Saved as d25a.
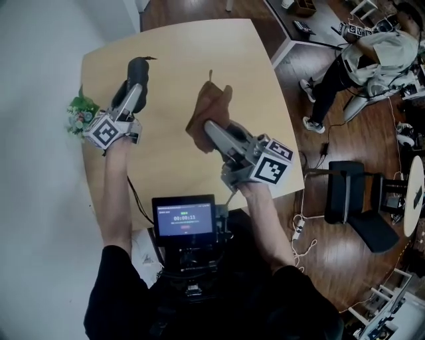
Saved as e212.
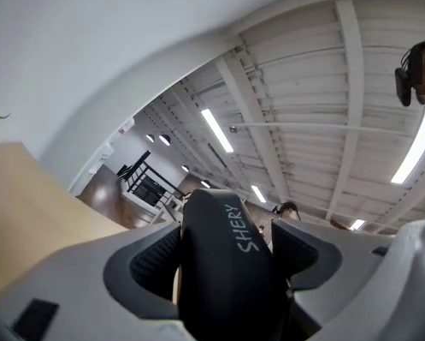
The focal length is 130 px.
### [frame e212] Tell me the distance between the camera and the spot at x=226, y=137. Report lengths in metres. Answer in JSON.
{"answer_m": 2.63}

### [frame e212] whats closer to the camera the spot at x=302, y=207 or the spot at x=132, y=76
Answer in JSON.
{"answer": "spot at x=132, y=76"}

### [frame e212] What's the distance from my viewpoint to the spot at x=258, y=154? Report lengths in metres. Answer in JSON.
{"answer_m": 3.21}

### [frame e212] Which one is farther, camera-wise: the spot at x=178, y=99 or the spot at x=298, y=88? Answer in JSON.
{"answer": "spot at x=178, y=99"}

